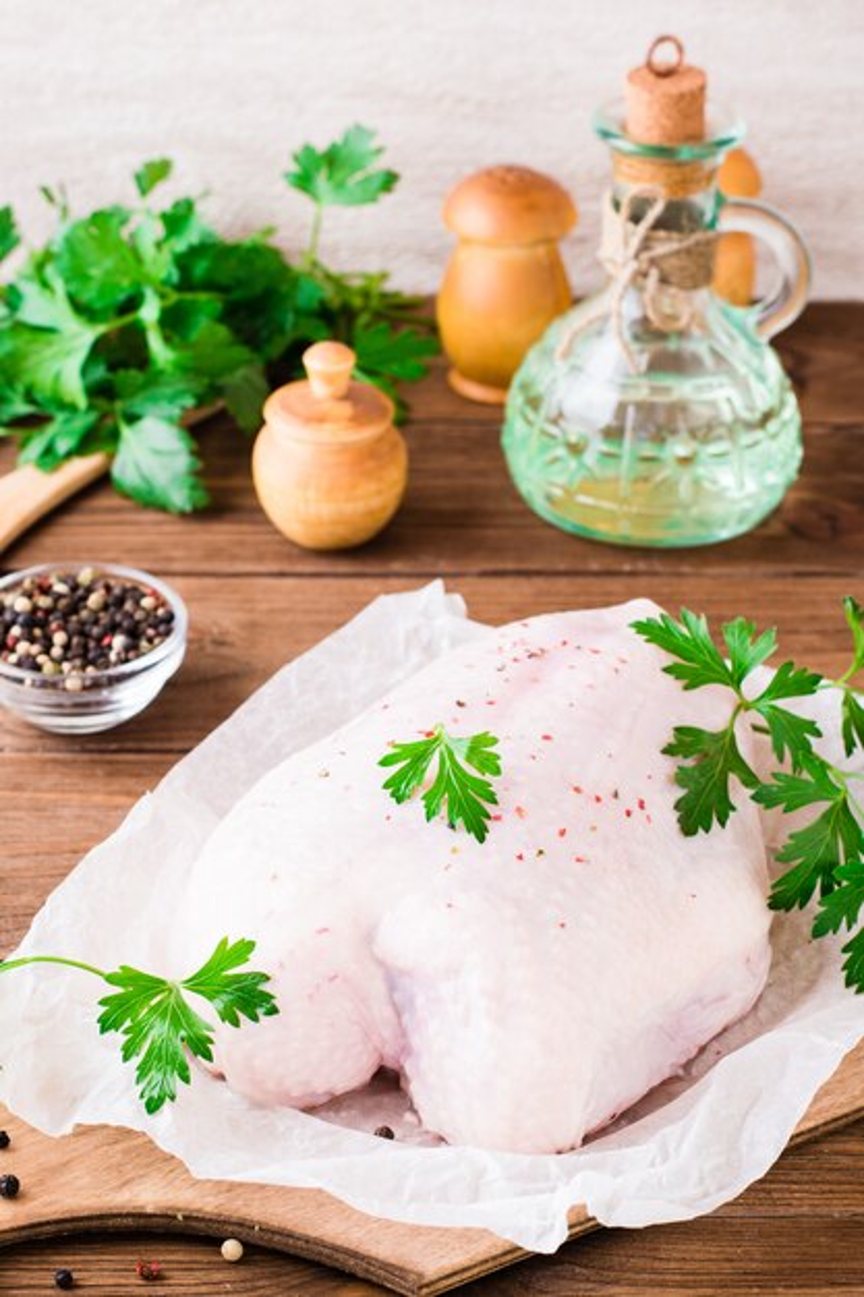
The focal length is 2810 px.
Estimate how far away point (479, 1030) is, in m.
0.874
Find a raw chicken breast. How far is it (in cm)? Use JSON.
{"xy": [502, 916], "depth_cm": 88.1}
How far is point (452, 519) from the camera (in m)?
1.212
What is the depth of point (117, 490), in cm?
122.4
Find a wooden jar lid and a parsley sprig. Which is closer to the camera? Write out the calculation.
Wooden jar lid: at (328, 400), depth ~ 114.8 cm
Parsley sprig: at (448, 777), depth ~ 89.9 cm
Comparison: 89.9 < 114.8
Answer: parsley sprig
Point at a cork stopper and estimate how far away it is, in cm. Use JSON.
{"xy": [666, 98], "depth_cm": 109.5}
